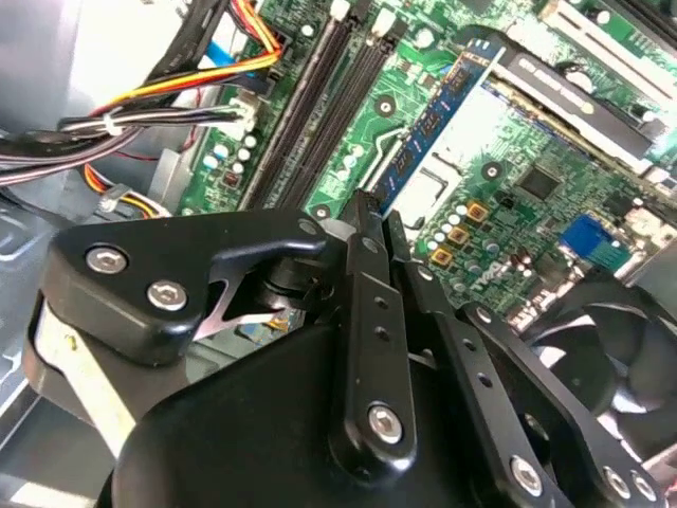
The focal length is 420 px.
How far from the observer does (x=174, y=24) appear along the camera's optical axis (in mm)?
227

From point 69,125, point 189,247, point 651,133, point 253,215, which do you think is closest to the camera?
point 189,247

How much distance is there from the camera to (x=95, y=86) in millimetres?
245

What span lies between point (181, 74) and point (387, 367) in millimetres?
158

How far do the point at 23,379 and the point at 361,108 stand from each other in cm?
21.6

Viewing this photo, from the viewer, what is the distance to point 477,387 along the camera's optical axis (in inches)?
3.25

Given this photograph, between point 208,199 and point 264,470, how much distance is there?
8.86 inches

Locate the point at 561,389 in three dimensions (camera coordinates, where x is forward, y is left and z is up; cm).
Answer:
(10.5, -5.7, -3.5)

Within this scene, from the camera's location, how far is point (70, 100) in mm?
250

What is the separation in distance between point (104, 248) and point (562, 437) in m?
0.104

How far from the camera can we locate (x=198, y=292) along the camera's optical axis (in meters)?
0.079

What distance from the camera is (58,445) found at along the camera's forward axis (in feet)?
0.747

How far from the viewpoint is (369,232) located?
0.140 m

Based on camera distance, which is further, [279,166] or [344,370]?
[279,166]

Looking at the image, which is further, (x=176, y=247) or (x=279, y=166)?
(x=279, y=166)

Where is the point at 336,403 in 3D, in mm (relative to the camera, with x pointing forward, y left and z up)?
(69, 0, -25)

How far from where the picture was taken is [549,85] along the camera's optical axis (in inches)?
6.18

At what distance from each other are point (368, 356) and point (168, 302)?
3.7 cm

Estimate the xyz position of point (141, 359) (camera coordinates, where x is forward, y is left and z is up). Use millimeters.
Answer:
(72, 34, -19)

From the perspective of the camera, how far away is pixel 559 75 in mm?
156

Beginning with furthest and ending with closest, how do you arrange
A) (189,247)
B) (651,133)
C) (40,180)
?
(651,133) > (40,180) > (189,247)

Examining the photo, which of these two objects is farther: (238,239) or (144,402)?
(238,239)

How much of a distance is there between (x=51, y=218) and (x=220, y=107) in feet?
0.315
